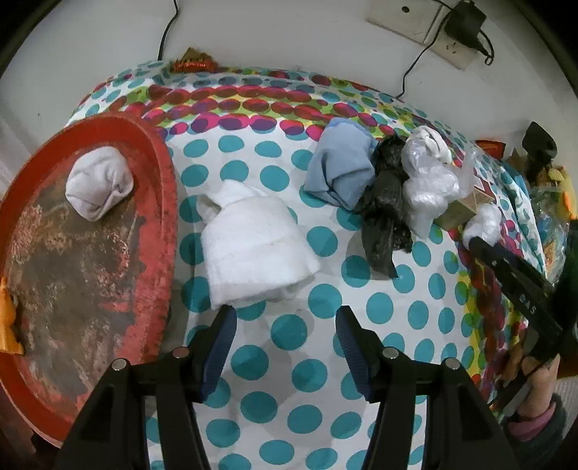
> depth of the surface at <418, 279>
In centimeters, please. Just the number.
16.5
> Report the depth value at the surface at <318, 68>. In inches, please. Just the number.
9.5
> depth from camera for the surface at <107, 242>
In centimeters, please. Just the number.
13.8
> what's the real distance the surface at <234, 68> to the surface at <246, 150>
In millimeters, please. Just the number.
188
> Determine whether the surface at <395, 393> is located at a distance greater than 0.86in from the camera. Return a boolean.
True
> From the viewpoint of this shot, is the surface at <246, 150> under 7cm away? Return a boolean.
False
